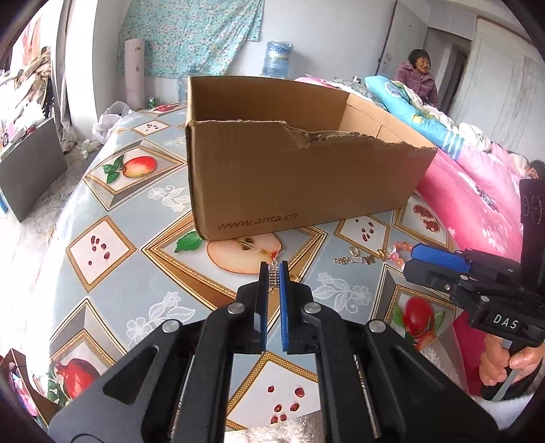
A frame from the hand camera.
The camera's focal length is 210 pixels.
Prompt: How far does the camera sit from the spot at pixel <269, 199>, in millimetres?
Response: It's roughly 172 mm from the lens.

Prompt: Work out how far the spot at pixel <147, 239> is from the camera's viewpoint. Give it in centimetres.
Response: Close to 17.4 cm.

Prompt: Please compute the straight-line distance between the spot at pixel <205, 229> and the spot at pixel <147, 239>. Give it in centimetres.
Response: 6.5 cm or so.

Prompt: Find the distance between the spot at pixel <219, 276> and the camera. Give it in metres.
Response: That's 0.165 m.

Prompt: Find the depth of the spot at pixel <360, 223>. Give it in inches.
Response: Around 9.6 in.

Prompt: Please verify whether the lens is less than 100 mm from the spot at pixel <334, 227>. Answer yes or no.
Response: no

